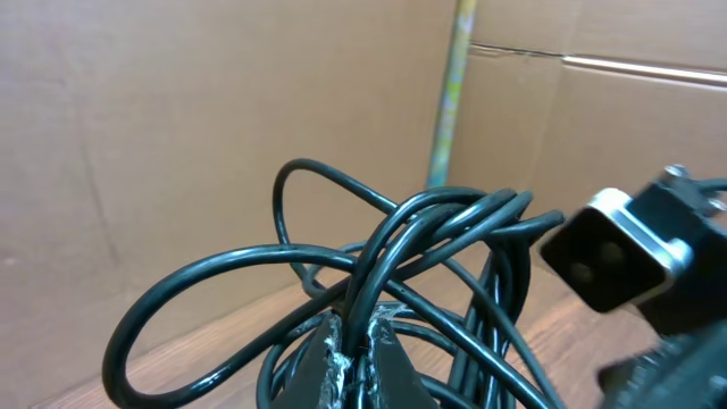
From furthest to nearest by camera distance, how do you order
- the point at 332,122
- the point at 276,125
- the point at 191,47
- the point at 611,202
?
1. the point at 332,122
2. the point at 276,125
3. the point at 191,47
4. the point at 611,202

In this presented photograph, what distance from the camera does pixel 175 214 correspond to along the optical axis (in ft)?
1.723

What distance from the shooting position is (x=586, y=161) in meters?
0.695

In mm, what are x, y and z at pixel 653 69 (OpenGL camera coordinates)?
(461, 215, -582)

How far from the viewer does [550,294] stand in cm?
74.7

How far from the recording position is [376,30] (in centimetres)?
63.3

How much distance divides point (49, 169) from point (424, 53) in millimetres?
632

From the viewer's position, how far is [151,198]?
0.495 metres

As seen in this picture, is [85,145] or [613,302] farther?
[85,145]

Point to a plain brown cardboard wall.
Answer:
[149, 125]

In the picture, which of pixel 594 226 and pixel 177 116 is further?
pixel 177 116

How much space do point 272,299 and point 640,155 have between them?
2.295 ft

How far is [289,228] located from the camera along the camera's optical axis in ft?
2.222

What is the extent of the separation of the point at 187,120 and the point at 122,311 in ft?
0.953

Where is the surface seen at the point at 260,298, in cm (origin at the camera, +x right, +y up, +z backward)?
(-19.5, -17.5, -69.1)

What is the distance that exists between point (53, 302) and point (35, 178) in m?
0.165

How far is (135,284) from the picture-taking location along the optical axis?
52.3 cm

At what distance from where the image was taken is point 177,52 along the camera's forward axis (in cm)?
44.6
